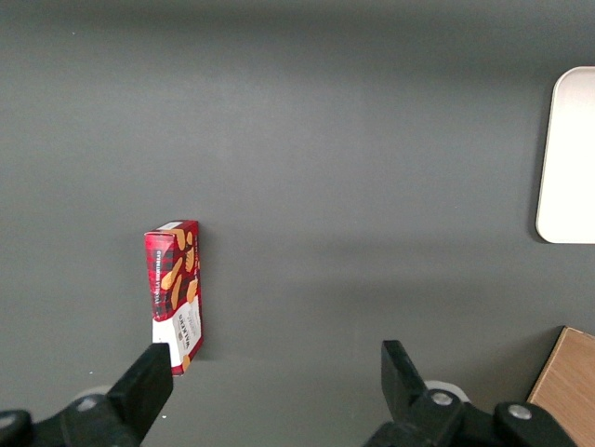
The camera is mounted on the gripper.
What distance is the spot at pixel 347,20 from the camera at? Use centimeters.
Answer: 50.1 centimeters
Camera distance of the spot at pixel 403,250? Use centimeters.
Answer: 55.4 centimeters
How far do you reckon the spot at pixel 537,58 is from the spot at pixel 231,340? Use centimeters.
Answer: 61.9 centimeters
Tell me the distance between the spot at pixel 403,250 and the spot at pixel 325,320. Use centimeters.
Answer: 16.4 centimeters
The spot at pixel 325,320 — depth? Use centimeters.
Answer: 57.1 centimeters
